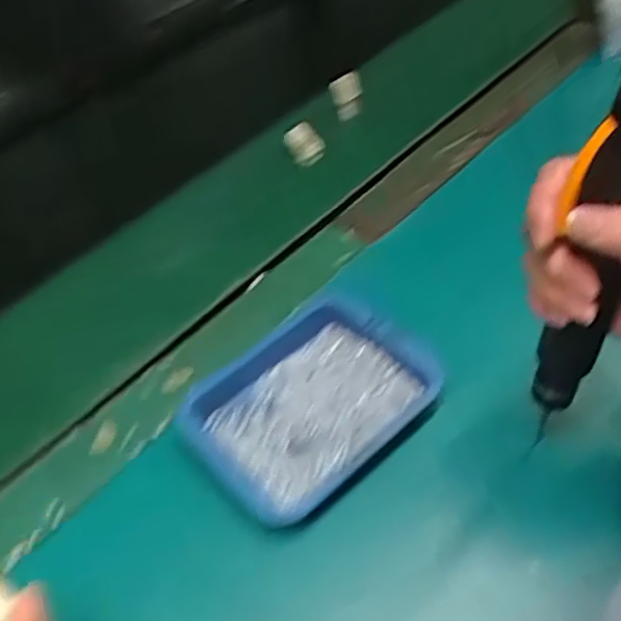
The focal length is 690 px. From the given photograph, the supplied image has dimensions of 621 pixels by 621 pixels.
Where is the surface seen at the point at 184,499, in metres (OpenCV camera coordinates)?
(-0.079, 0.119, 0.436)

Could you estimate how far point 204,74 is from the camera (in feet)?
3.042

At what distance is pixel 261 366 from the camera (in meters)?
0.501

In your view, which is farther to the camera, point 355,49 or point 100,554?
point 355,49

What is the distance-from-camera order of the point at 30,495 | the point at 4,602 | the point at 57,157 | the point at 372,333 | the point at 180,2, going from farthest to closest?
the point at 180,2 > the point at 57,157 > the point at 372,333 > the point at 30,495 > the point at 4,602

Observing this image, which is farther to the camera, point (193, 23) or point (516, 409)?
point (193, 23)

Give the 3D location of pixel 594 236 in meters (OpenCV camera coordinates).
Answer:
(0.127, -0.033, 0.309)

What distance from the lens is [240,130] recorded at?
3.440ft

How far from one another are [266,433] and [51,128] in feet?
1.745

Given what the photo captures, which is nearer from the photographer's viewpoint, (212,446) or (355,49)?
(212,446)

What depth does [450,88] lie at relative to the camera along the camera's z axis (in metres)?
0.881

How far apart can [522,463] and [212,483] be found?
19.9 cm

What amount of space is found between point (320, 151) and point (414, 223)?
0.494 feet

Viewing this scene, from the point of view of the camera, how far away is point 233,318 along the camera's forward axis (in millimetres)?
546

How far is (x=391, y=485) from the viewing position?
441 millimetres

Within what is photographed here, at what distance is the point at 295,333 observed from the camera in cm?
50.9

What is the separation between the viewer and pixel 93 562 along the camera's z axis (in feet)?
1.333

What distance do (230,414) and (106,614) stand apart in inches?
5.87

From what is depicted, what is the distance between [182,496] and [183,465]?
25 mm

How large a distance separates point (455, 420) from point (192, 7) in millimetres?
741

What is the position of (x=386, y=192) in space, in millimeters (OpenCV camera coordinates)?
(69, -106, 625)

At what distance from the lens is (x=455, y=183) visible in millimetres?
628

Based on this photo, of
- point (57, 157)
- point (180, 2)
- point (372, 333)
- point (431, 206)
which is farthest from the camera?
point (180, 2)
